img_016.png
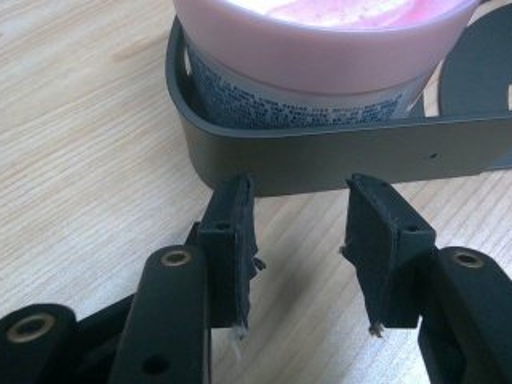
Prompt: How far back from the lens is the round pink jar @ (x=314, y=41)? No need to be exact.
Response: I'd say 8 cm.

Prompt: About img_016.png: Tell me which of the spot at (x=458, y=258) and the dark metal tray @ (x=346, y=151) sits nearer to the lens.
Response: The spot at (x=458, y=258) is closest.

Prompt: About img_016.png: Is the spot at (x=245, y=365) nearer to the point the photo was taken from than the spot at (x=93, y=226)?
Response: Yes.

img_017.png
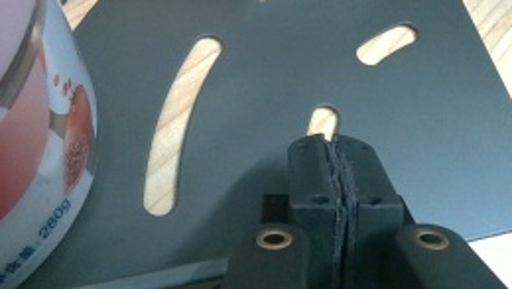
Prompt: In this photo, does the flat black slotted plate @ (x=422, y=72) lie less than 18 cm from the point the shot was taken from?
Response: Yes.

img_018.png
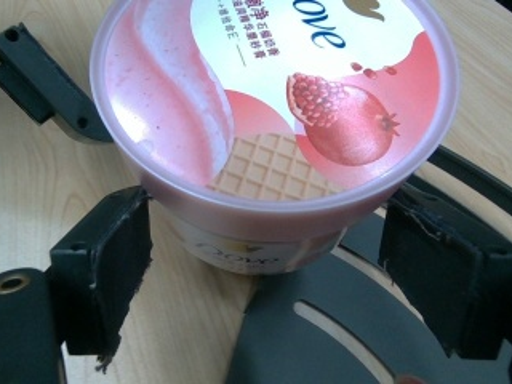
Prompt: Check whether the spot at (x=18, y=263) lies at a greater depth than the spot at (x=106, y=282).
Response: Yes.

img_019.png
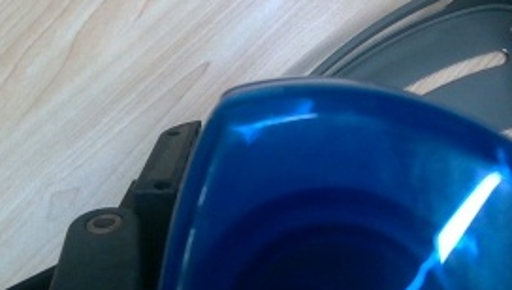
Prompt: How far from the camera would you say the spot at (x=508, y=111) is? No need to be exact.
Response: 21 cm.

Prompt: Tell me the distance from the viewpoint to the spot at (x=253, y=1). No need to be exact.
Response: The camera is 22 cm from the spot at (x=253, y=1).

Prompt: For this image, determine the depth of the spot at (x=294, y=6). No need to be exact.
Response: Approximately 22 cm.

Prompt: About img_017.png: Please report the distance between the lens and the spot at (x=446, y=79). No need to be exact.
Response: The depth is 13 cm.

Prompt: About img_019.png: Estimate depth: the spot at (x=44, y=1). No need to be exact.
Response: Maybe 22 cm.

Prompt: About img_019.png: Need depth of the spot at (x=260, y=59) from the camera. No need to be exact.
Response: Close to 22 cm.

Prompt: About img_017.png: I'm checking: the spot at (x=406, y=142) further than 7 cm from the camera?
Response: Yes.

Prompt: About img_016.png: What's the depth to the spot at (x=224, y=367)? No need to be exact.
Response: Roughly 11 cm from the viewpoint.

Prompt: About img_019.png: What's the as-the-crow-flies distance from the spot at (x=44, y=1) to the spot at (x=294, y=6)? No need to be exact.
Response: Roughly 14 cm in a straight line.

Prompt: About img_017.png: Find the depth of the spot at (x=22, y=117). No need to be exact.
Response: I'd estimate 7 cm.

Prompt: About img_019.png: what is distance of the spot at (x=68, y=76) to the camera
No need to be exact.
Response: About 21 cm.

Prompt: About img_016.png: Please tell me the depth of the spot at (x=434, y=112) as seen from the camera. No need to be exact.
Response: Looks like 16 cm.

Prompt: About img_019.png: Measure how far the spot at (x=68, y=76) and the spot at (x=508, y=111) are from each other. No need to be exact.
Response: ~23 cm

